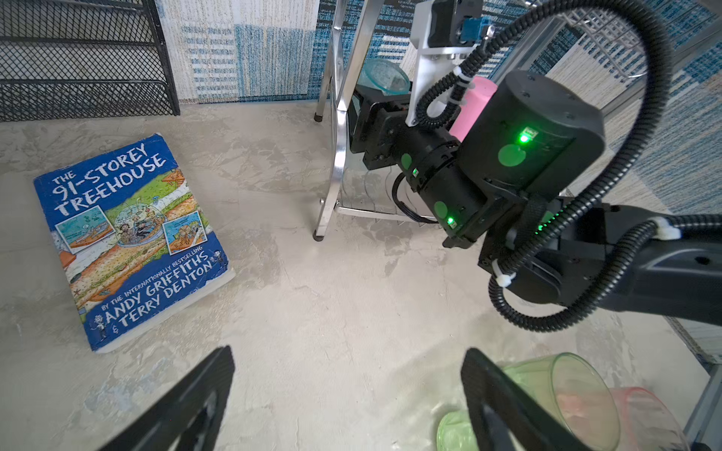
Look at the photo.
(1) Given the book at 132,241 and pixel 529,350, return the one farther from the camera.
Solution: The more distant is pixel 529,350.
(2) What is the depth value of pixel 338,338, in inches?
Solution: The depth is 12.1 in.
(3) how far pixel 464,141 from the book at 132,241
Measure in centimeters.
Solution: 33.5 cm
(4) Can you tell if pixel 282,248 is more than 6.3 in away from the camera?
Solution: yes
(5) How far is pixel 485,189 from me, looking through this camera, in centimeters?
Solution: About 19.0 cm from the camera.
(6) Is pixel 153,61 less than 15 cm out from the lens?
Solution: no
